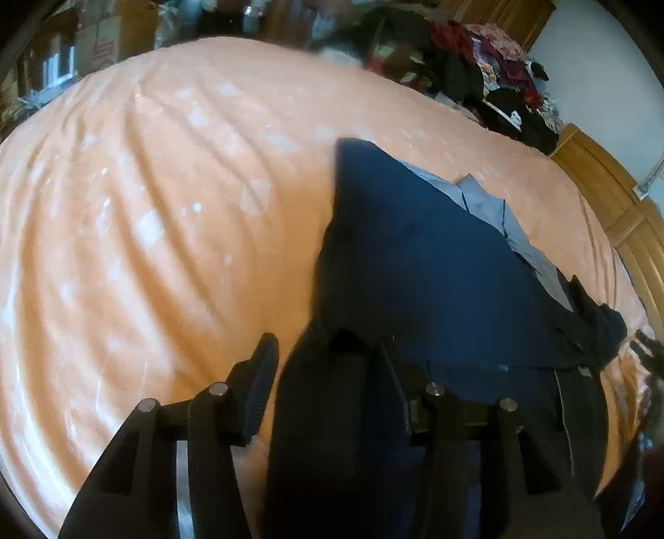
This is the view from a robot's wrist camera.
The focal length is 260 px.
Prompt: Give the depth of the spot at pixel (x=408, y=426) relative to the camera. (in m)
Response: It's about 0.061m away.

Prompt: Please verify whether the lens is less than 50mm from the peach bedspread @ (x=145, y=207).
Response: No

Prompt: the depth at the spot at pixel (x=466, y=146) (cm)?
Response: Depth: 56.5cm.

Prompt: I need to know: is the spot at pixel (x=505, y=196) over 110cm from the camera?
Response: No

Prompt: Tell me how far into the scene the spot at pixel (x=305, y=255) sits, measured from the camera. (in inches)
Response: 6.3in.

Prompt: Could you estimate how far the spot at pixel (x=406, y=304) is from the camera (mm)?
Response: 155mm, roughly.

